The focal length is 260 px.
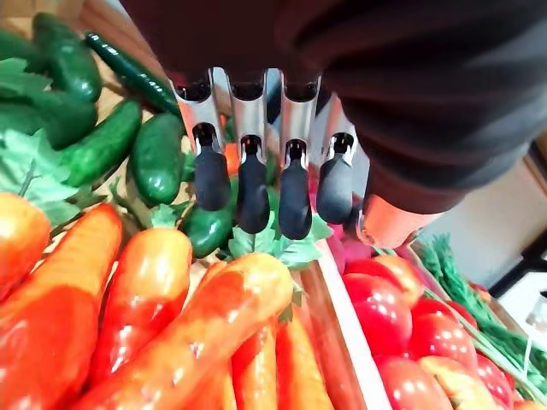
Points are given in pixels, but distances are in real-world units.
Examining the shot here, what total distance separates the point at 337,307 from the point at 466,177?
147 mm

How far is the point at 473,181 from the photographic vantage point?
6.9cm

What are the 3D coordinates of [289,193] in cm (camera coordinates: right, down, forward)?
(0.4, -0.9, 12.6)

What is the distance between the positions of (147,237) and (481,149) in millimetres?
156

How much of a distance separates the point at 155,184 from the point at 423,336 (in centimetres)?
30.0

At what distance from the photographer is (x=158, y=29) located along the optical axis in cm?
7.1

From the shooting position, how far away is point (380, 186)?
3.42 inches

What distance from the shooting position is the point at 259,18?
63mm

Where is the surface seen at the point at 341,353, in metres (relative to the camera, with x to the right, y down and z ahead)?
(0.039, 0.091, 0.168)

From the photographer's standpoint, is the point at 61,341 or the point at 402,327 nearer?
the point at 61,341

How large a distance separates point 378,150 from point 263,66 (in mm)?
45

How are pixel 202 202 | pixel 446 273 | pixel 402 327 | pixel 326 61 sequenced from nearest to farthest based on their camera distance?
pixel 326 61 → pixel 202 202 → pixel 402 327 → pixel 446 273

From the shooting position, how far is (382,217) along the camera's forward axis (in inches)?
3.77

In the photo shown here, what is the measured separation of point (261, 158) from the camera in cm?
13.6

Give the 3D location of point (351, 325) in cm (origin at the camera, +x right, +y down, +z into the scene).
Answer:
(5.0, 8.0, 18.4)

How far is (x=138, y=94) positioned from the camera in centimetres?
32.3

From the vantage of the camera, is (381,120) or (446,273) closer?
(381,120)

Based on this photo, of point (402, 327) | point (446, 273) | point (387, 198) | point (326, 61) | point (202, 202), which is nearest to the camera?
point (326, 61)

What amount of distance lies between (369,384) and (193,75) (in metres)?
0.182

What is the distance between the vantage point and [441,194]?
0.244 feet

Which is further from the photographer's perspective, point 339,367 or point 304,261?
point 304,261

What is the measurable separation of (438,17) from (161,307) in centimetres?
14.9

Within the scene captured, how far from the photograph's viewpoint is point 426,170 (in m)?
0.070
